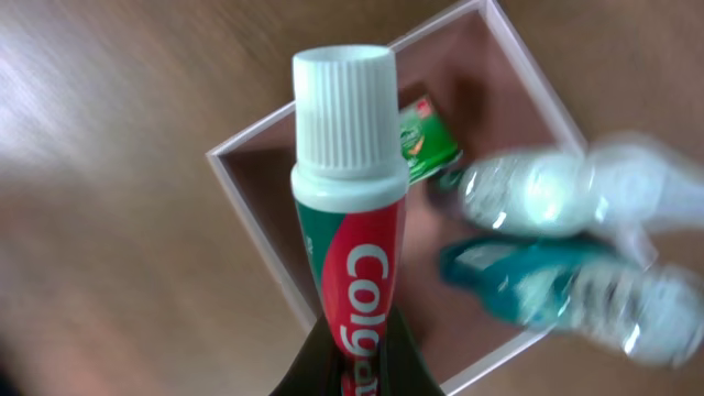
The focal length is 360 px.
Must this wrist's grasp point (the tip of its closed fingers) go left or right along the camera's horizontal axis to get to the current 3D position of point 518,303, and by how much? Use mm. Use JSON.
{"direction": "right", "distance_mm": 80}

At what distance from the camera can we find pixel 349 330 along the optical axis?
71 mm

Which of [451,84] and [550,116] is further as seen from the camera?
[451,84]

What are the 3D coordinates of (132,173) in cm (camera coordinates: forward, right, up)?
(29.6, -18.0, 2.0)

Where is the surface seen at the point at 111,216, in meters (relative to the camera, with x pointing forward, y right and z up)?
(0.294, -0.197, -0.016)

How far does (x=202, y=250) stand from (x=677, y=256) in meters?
0.405

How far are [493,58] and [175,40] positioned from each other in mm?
255

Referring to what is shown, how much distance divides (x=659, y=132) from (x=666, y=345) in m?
0.268

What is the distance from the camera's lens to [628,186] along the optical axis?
14.4cm

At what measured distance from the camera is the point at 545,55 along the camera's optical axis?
0.310 meters

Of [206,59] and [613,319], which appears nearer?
[613,319]

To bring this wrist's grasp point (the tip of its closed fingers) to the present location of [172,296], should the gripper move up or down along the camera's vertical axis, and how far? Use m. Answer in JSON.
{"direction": "down", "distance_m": 0.048}

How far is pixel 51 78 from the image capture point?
297 mm

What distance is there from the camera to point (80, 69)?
298 mm

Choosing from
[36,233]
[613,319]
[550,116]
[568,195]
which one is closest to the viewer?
[613,319]

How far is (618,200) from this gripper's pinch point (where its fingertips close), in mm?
129

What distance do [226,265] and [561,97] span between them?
32.1cm

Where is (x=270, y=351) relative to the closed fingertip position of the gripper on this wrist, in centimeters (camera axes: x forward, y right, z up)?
(19.9, -6.5, -9.3)

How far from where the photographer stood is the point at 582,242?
17.5cm

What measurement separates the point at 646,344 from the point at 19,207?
0.416m

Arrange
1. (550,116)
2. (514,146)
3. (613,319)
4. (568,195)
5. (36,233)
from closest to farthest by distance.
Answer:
1. (613,319)
2. (568,195)
3. (550,116)
4. (514,146)
5. (36,233)

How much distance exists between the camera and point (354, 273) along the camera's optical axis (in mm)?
66

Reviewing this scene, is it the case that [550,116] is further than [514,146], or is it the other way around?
[514,146]

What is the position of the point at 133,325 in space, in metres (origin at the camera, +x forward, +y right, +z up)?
(0.291, -0.177, -0.106)

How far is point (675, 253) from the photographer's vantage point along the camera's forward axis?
306 mm

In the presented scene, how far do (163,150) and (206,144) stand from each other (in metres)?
0.036

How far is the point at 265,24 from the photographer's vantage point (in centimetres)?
30.3
